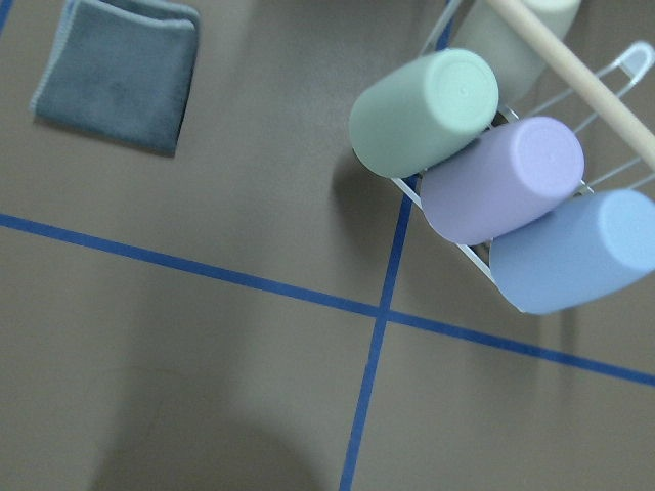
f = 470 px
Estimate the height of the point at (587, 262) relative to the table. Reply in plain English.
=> Its height is 138 mm.
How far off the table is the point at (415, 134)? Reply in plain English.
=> Its height is 130 mm.
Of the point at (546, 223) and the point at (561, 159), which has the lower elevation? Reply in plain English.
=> It's the point at (546, 223).
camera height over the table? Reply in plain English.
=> It's 419 mm up.
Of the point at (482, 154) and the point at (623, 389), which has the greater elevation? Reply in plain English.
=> The point at (482, 154) is higher.
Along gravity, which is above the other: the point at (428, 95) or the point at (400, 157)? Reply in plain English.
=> The point at (428, 95) is higher.
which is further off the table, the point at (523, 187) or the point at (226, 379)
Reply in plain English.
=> The point at (523, 187) is higher.
